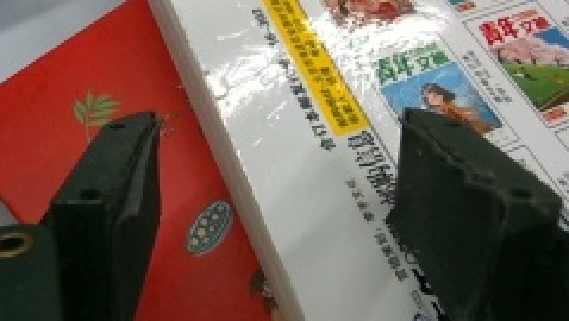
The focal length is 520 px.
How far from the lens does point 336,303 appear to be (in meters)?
0.09

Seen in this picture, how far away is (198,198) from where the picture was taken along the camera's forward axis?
0.13m

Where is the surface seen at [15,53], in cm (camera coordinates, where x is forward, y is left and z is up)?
(17.5, 9.7, 3.8)

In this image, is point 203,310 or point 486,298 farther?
point 203,310

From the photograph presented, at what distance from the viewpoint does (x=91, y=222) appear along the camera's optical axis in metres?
0.07

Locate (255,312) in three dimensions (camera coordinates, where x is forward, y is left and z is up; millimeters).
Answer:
(123, 7, -35)

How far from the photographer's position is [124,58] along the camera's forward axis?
14.6 cm

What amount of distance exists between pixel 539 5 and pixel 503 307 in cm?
11.7

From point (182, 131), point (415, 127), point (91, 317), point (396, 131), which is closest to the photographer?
point (91, 317)

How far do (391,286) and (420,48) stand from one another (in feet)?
0.21

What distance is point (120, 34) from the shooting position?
149mm

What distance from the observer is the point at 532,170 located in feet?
0.38

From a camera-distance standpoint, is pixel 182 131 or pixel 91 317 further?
pixel 182 131

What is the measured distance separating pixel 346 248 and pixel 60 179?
0.08 m

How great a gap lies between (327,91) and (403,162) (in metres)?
0.03

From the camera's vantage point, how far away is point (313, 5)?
0.431ft

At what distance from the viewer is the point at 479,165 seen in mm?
80

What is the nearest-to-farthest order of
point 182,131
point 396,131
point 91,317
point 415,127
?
point 91,317, point 415,127, point 396,131, point 182,131

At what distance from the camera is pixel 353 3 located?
0.14 m

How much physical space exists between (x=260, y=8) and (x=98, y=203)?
0.248 feet

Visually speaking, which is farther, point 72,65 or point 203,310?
point 72,65

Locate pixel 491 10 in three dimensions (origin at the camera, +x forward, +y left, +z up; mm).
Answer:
(154, -61, 44)
